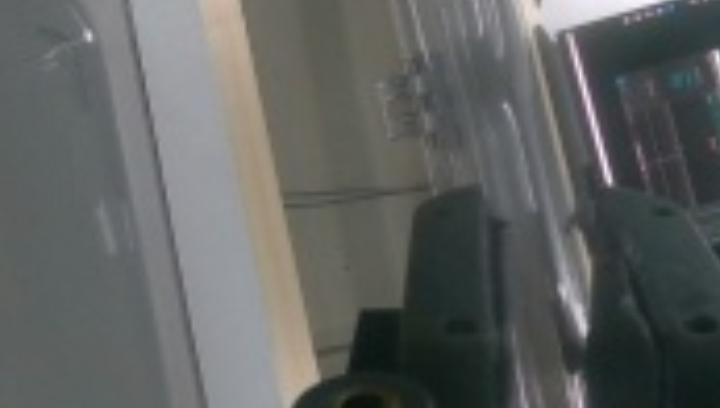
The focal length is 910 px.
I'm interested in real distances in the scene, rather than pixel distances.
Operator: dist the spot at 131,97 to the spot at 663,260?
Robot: Approximately 26.0 centimeters
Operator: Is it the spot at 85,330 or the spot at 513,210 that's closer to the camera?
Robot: The spot at 513,210
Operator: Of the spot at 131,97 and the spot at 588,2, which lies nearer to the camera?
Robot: The spot at 131,97
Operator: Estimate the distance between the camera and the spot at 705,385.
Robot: Approximately 7.3 centimeters
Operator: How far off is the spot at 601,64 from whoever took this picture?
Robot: Approximately 175.5 centimeters
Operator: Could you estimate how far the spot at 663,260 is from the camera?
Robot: Approximately 8.5 centimeters
